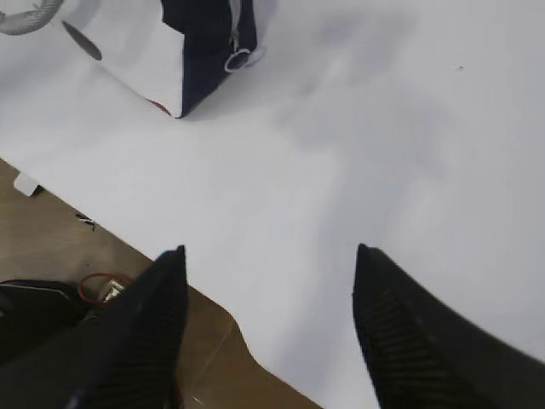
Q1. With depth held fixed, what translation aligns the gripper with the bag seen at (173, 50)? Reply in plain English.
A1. In the wrist camera view, aligning the jaws with the bag seen at (173, 50) takes a move of 8.3 centimetres to the left and 2.9 centimetres up.

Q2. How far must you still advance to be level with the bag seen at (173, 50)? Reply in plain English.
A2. The bag seen at (173, 50) lies ahead of the gripper tips, along the gripper axis, by 30.7 centimetres.

